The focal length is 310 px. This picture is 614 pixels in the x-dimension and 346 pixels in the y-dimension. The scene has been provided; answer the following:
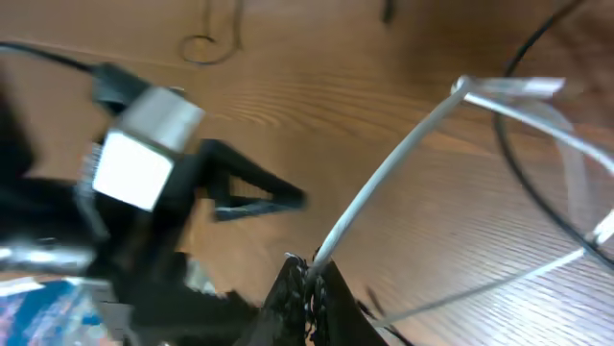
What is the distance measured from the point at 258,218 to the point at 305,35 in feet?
1.112

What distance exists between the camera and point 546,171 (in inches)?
8.83

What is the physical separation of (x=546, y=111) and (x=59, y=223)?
1.057 feet

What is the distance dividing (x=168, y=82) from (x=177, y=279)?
826mm

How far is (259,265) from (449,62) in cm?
48.0

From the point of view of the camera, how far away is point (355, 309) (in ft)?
0.219

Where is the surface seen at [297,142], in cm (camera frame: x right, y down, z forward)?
(-1.0, -4.5, 49.0)

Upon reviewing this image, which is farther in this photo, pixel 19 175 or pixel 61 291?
pixel 61 291

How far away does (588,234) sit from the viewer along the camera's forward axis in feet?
0.675

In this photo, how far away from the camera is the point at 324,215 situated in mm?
437

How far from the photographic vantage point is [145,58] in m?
0.836

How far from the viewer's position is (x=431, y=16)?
298 millimetres

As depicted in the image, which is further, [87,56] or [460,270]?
[87,56]

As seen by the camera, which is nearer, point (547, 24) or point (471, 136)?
point (547, 24)

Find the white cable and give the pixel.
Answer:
(373, 182)

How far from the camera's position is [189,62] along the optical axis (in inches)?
35.46

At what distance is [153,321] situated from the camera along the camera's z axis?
12.8 centimetres

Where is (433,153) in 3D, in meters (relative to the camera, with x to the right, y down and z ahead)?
(0.124, -0.017, 0.298)
